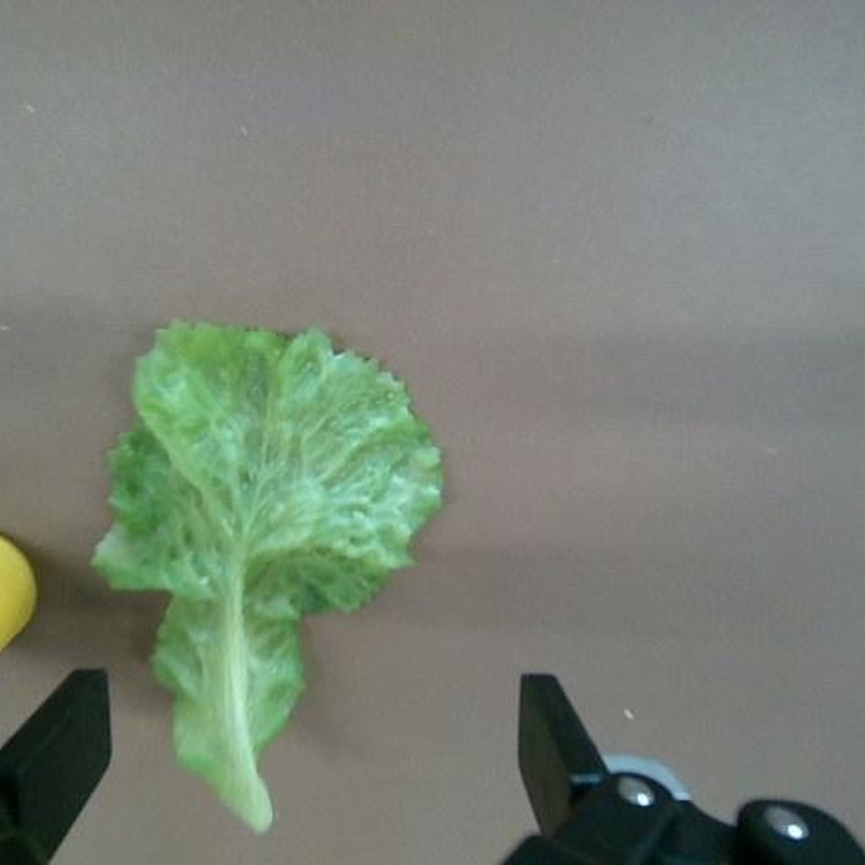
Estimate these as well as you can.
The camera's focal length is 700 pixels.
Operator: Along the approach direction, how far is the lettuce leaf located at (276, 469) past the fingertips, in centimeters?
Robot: 7.7 cm.
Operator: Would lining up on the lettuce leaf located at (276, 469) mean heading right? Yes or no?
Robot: No.
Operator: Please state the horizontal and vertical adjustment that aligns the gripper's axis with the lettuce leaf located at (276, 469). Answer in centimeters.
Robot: 1.9 cm left / 4.0 cm up.
